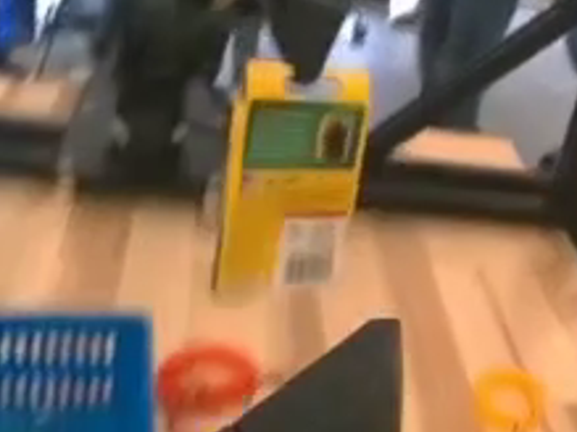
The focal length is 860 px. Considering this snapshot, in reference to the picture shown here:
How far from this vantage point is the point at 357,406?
7.9cm

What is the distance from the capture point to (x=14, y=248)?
0.615 metres

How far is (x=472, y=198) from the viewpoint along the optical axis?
2.421 ft

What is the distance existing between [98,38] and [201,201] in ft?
0.472

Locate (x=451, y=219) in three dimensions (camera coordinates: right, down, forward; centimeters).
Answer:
(14.2, 0.4, 73.1)

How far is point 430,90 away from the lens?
0.683 metres

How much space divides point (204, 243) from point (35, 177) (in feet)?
0.479

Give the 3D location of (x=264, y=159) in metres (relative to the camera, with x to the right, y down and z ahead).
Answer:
(-0.010, -0.029, 0.445)

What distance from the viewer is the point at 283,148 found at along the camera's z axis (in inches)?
17.57

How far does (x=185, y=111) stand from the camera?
68.8 cm

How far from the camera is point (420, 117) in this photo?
0.691 m

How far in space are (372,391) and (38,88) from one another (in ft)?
2.578

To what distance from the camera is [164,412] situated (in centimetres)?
49.3

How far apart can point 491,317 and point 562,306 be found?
6.8cm

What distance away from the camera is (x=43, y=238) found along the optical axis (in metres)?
0.631

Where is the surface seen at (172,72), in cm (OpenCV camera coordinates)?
(-8.3, -10.8, 66.8)
